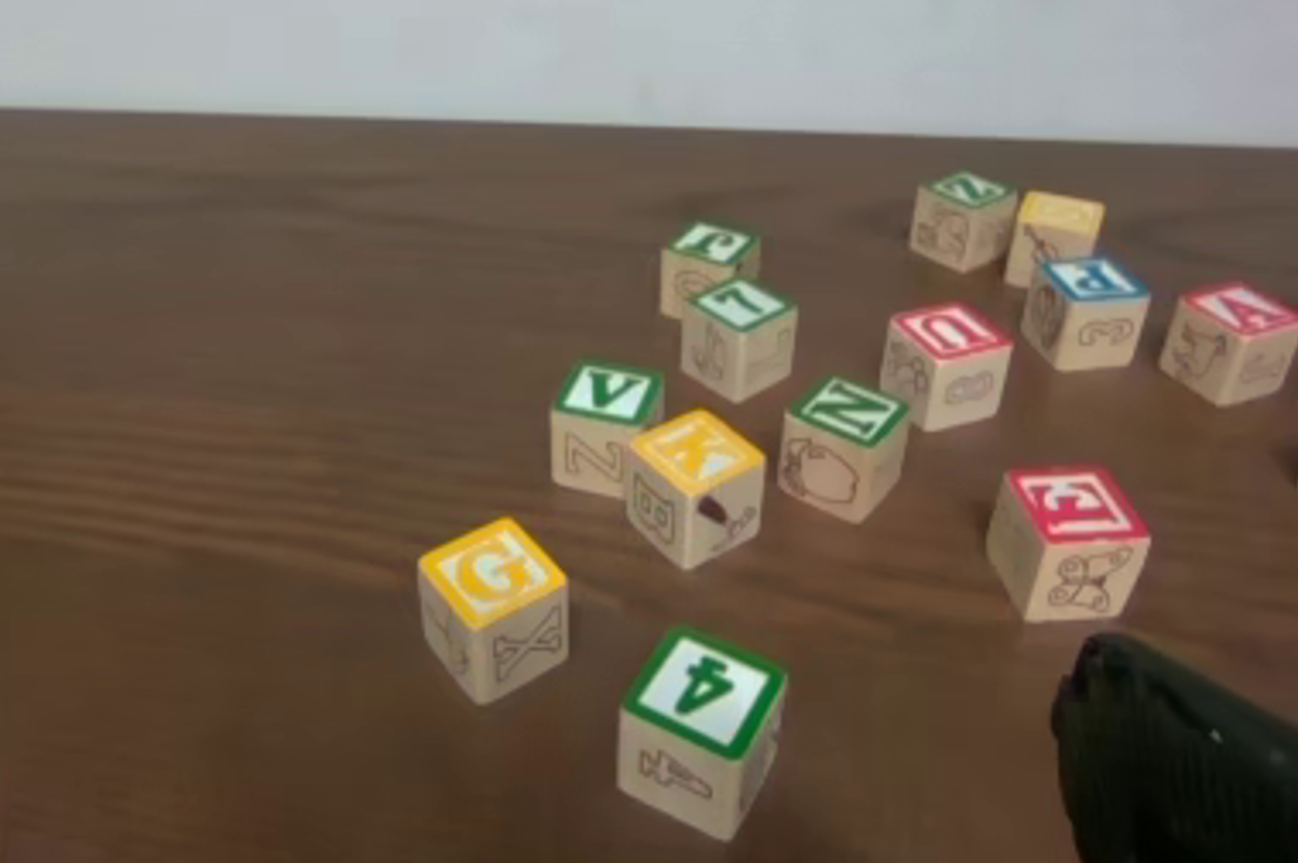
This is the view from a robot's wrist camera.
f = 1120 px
How wide does the yellow block @ (491,573) measure? Reply in plain English.
Approximately 2.7 cm.

Estimate the camera's range to the yellow block @ (491,573). Reply in plain English.
Around 28.9 cm.

